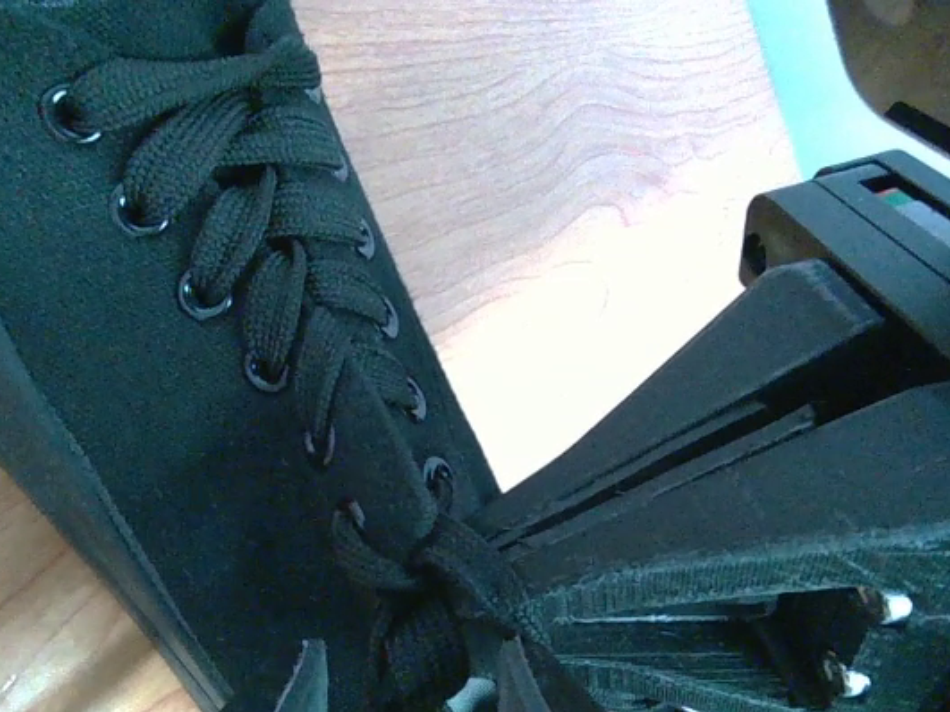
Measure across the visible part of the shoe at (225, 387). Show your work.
Physical size ≈ 7.9 cm
Edges: (14, 477), (411, 309)
Apparent size = √((411 - 14)² + (477 - 309)²) = 431 px
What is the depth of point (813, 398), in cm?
9.8
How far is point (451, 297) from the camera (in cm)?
22.4
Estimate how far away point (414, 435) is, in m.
0.122
